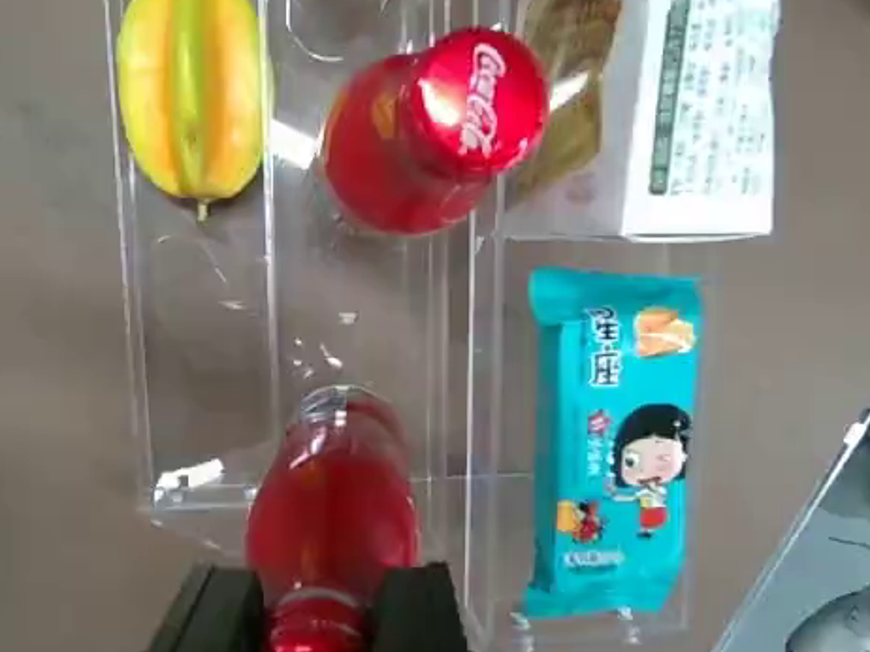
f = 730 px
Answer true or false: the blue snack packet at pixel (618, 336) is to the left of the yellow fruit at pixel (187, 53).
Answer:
False
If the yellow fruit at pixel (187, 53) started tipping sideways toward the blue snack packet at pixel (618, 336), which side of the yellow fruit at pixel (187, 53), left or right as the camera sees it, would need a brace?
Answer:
Right
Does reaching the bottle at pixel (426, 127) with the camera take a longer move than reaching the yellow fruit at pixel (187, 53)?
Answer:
No
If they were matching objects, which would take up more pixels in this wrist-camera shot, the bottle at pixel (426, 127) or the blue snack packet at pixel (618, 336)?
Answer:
The bottle
